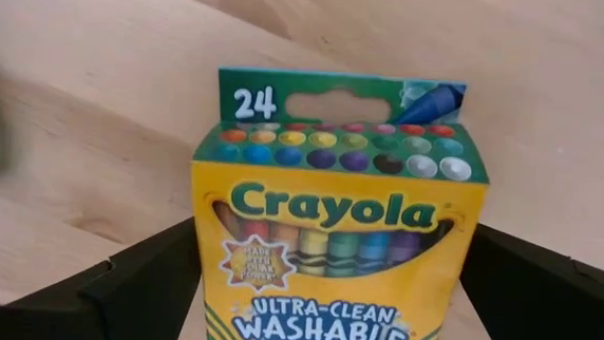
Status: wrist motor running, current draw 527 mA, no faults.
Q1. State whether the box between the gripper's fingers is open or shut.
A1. Shut

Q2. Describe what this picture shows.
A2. A yellow and green box of Crayola Ultra-Clean Washable crayons sits between two black gripper fingers above a light wooden surface.

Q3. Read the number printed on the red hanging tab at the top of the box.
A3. The tab is green; it reads 24.

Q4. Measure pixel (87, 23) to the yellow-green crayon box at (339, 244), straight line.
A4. Looks like 9.2 centimetres.

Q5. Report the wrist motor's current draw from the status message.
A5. 527 mA

